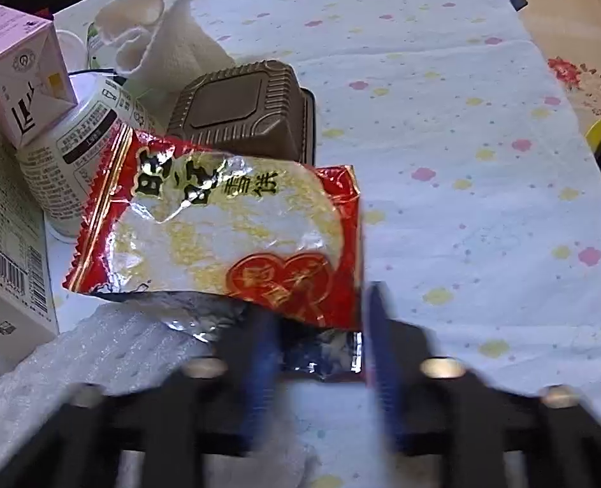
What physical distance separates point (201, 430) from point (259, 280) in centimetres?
5.4

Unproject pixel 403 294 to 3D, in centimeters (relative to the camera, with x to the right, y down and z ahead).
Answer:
(3.5, 1.8, 13.2)

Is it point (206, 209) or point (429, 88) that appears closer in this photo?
point (206, 209)

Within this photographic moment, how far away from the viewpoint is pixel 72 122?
5.93 inches

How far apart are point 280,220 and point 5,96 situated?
0.427 feet

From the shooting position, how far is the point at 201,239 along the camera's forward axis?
12.6 cm

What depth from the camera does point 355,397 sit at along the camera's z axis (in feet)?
0.384

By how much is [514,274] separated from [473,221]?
0.027m

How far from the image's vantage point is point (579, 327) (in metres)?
0.108

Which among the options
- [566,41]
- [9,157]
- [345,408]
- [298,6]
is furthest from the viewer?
[566,41]

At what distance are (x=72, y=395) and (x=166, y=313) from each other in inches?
2.24

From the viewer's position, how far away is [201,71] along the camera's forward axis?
200mm

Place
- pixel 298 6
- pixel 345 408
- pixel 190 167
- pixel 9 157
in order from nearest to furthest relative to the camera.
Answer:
pixel 345 408 < pixel 190 167 < pixel 9 157 < pixel 298 6

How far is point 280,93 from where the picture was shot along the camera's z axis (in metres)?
0.159

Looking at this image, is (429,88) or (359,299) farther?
(429,88)

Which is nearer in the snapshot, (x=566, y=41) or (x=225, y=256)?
(x=225, y=256)

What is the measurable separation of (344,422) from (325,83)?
167 millimetres

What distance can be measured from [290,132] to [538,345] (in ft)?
0.404

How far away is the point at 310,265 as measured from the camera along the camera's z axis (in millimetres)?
116

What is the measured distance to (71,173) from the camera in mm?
157

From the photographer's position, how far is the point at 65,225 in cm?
17.6

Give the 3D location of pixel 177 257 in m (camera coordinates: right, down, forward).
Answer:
(-0.040, 0.005, 0.125)

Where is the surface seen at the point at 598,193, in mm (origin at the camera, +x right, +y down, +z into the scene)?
(125, -17, 130)
